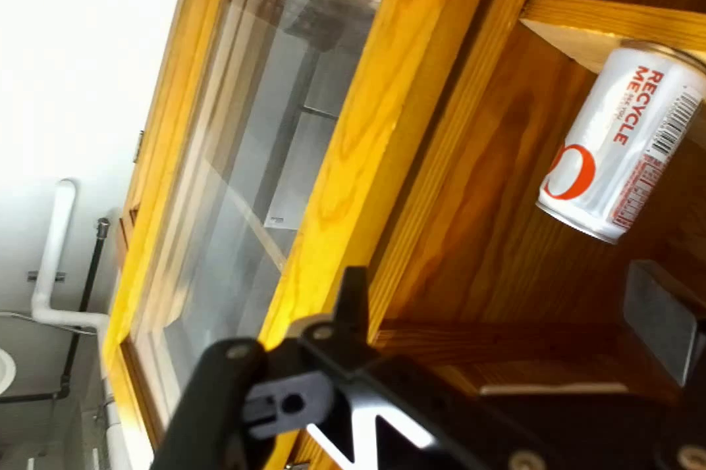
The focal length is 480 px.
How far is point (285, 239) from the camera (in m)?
0.438
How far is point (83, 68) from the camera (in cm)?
222.7
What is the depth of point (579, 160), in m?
0.283
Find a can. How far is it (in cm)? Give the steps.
Position in the image: (652, 85)
Edges: (572, 226), (673, 48)
Size in the image = √((673 − 572)² + (226 − 48)²) = 205 px
Physical size ≈ 11.1 cm
Distance = focal length × physical size ÷ size in the image = 480 × 11.1 ÷ 205 = 26.0 cm
